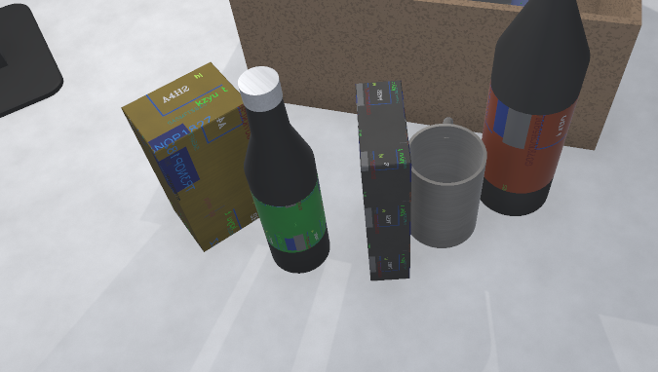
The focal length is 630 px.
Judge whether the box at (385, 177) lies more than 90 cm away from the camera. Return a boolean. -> false
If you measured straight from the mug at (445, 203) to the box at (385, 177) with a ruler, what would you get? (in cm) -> 10.6
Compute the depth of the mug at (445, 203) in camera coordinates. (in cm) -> 55.9
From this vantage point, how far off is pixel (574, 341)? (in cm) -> 55.0
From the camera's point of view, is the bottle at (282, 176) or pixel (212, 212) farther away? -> pixel (212, 212)
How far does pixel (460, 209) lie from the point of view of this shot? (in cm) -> 57.0
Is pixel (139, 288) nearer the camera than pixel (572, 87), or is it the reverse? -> pixel (572, 87)
